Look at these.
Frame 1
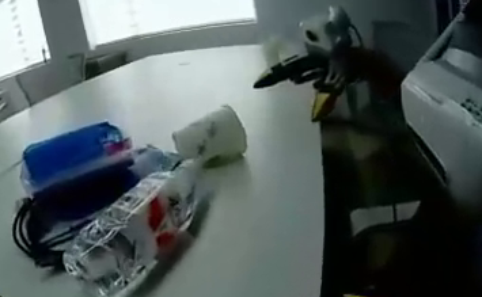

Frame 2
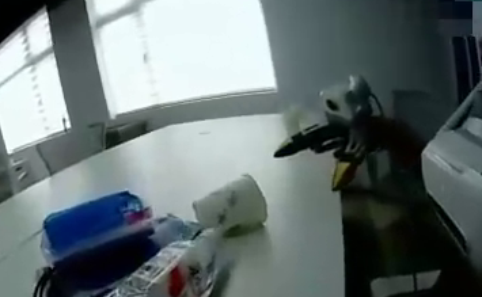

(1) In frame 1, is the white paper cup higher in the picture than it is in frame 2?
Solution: yes
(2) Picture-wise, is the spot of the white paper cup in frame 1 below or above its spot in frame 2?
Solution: above
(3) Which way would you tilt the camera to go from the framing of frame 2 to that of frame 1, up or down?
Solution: down
